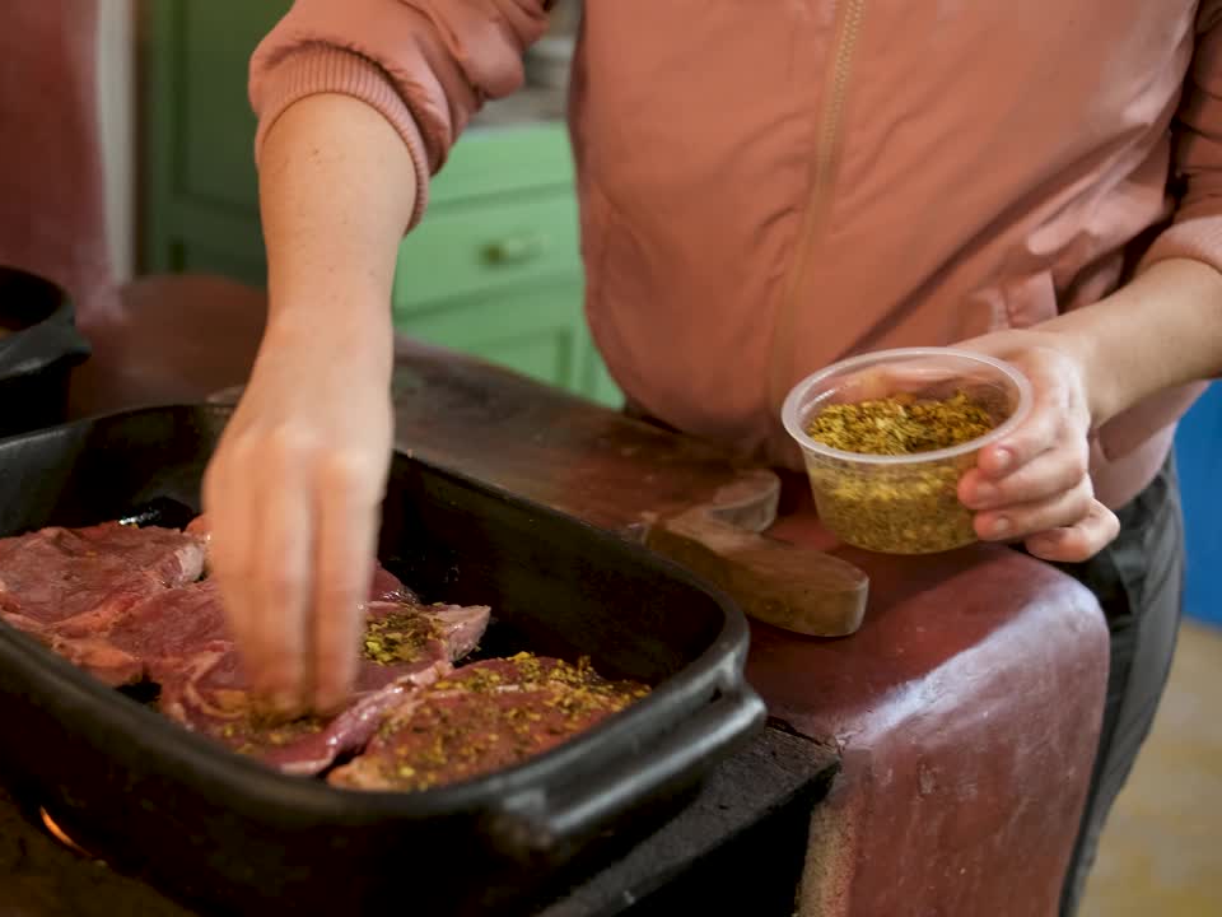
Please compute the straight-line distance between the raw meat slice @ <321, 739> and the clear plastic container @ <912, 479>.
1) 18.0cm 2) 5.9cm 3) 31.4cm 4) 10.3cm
3
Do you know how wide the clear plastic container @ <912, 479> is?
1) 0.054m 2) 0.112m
2
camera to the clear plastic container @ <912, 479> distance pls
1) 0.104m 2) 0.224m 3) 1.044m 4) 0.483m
3
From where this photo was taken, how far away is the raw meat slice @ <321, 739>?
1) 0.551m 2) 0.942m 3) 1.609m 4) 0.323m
2
